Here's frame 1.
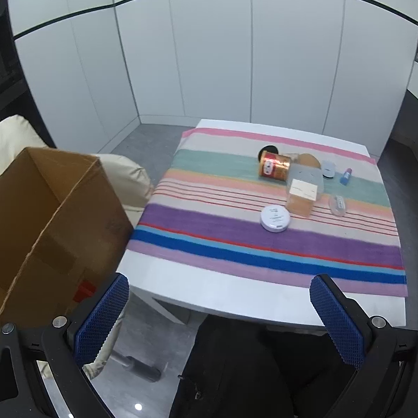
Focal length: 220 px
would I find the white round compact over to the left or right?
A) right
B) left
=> A
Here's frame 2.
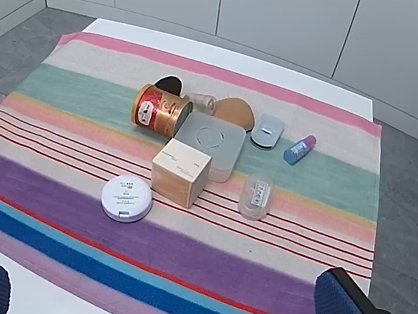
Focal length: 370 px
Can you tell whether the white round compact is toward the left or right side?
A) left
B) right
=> A
